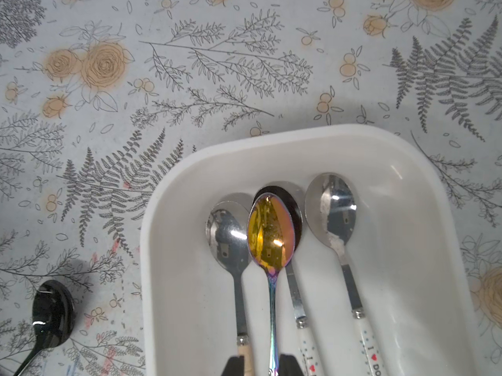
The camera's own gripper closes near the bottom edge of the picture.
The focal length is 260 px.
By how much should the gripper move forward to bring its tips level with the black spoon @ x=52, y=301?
0.077 m
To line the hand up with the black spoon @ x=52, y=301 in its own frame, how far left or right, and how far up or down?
0.148 m left and 0.042 m down
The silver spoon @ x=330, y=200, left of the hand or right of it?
right
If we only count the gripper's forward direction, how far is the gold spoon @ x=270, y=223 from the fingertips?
0.097 m
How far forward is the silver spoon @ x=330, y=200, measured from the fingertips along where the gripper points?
0.106 m
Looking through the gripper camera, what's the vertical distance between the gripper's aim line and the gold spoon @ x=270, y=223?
0.007 m up
